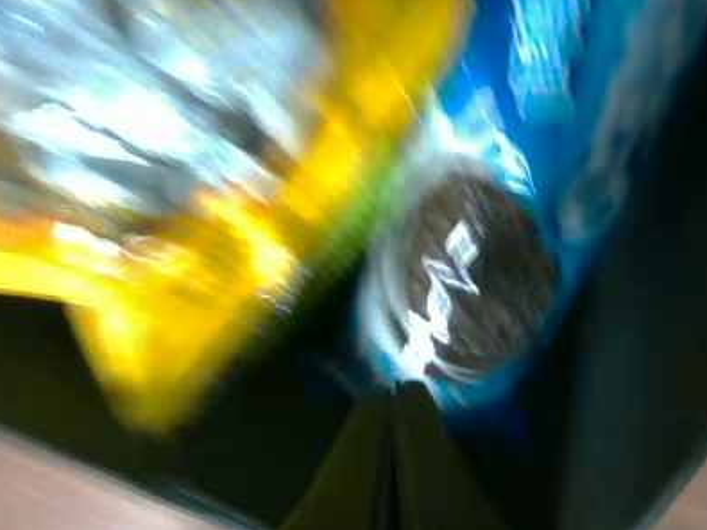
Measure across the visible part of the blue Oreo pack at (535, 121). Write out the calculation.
True size ≈ 4.2 cm
Edges: (447, 79), (630, 166)
Size in pixels = √((630 - 447)² + (166 - 79)²) = 203 px
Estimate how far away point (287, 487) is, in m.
0.115
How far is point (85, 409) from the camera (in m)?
0.122
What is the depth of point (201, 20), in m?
0.097
